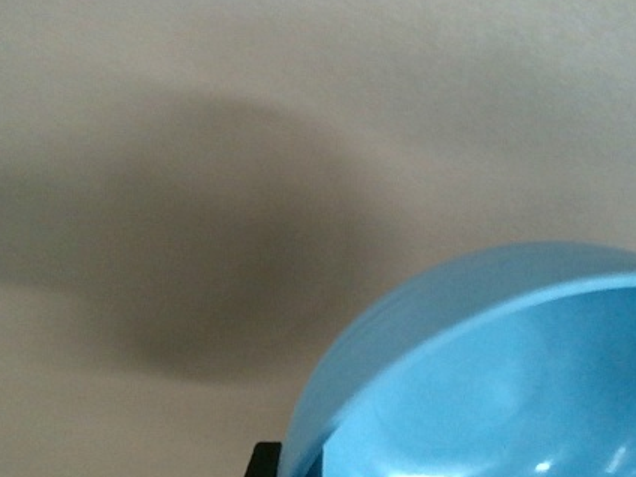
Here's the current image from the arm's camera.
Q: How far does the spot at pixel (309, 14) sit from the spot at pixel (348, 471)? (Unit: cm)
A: 16.1 centimeters.
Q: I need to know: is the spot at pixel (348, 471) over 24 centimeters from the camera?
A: No.
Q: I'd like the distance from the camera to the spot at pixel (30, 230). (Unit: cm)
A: 23.7 centimeters.
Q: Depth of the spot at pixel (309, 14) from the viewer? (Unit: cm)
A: 22.0 centimeters.
